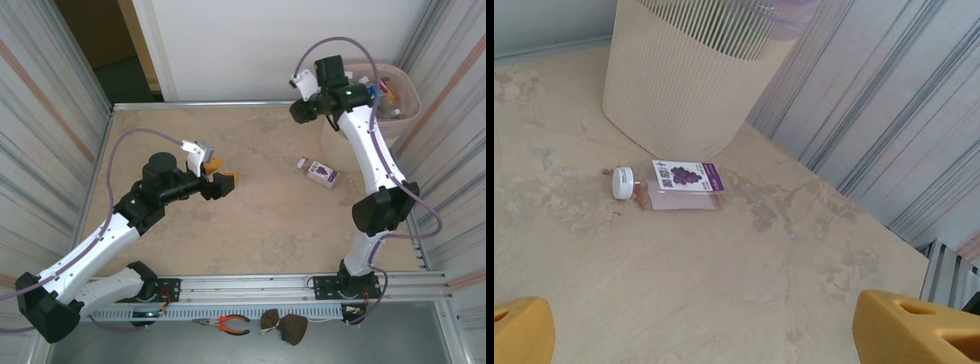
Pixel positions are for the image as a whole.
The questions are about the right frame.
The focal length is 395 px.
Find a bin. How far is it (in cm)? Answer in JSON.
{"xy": [682, 69], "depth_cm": 47.4}
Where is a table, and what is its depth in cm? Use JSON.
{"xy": [500, 190], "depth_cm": 45.5}
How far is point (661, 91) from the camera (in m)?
0.504
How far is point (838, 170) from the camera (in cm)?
76.2
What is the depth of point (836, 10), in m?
0.662
